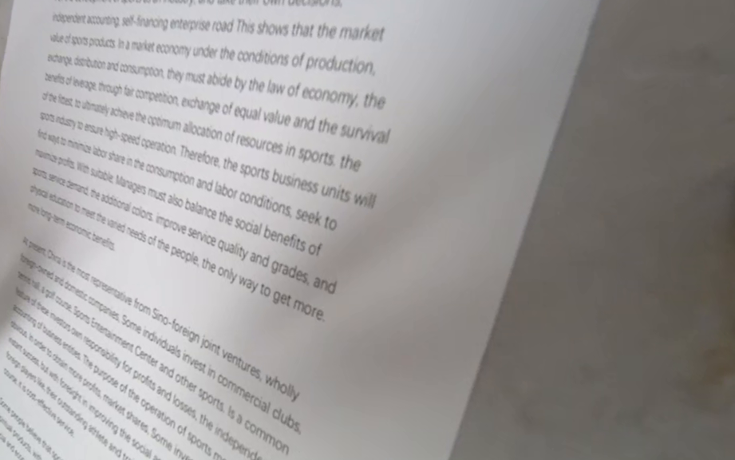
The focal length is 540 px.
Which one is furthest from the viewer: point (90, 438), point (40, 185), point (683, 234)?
point (40, 185)

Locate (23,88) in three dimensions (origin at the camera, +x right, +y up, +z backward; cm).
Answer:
(-13.2, 5.0, -19.5)

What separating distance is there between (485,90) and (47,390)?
169 millimetres

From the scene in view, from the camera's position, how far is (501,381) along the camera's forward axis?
0.329ft

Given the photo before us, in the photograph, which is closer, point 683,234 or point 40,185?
point 683,234

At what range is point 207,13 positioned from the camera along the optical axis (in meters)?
0.15

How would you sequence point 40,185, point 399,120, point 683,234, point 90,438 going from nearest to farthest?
point 683,234 → point 399,120 → point 90,438 → point 40,185

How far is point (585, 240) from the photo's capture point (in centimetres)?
9.8

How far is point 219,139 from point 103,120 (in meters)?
0.06

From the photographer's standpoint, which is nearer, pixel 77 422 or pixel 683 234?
pixel 683 234

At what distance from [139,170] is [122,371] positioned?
0.06 meters

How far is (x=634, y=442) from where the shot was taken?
0.09 meters

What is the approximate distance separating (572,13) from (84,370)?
6.29 inches

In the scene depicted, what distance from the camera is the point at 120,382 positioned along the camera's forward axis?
15.2cm

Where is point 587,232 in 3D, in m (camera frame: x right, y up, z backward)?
(0.035, -0.002, -0.098)

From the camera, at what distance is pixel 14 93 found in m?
0.20

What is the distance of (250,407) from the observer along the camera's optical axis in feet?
0.42

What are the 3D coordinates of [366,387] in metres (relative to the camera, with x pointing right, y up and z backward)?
(-0.001, -0.032, -0.113)

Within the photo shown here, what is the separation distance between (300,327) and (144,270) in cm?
6.0

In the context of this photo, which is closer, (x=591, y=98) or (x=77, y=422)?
(x=591, y=98)

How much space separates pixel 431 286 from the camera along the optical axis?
4.29 inches

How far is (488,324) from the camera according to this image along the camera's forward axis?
0.338 ft

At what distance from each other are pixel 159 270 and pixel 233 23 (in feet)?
0.21
